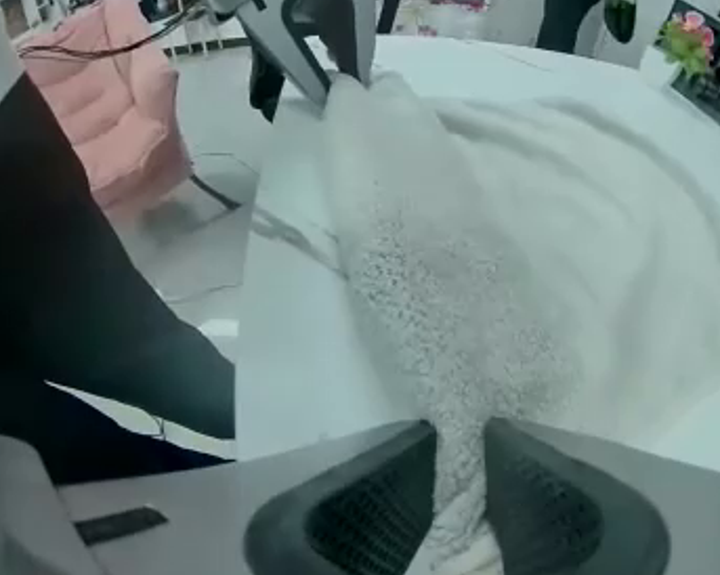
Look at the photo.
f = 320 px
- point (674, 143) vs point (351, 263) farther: point (674, 143)
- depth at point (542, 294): 13.3 cm
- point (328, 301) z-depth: 16.2 cm
